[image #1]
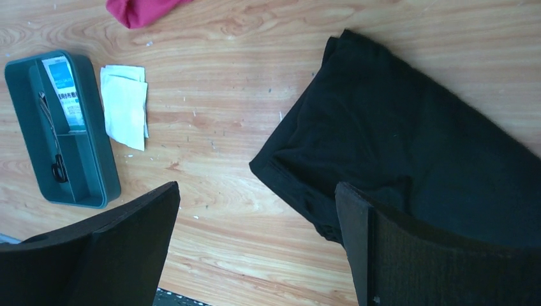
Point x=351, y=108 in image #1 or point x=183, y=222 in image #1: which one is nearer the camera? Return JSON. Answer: {"result": "point x=351, y=108 in image #1"}
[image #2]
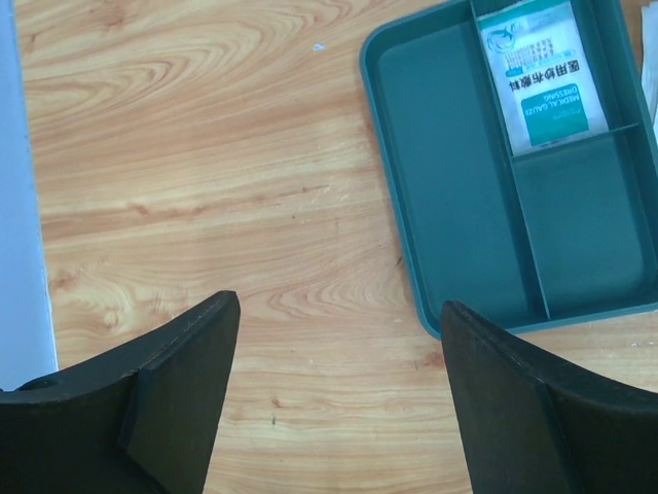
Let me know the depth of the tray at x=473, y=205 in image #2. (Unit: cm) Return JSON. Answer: {"result_cm": 30.4}
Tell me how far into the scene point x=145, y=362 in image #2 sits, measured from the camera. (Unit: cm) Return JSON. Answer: {"result_cm": 8.7}
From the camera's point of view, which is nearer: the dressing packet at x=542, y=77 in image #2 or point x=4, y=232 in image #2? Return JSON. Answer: {"result": "dressing packet at x=542, y=77 in image #2"}
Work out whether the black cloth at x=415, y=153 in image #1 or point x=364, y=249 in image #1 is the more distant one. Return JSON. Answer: {"result": "black cloth at x=415, y=153 in image #1"}
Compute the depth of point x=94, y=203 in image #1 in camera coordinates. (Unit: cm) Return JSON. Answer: {"result_cm": 40.0}
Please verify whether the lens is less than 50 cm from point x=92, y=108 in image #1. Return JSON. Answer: {"result": true}
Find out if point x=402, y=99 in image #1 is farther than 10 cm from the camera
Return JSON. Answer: {"result": true}
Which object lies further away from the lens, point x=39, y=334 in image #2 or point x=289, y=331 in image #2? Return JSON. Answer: {"result": "point x=39, y=334 in image #2"}
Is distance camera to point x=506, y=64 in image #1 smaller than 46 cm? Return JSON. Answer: {"result": true}
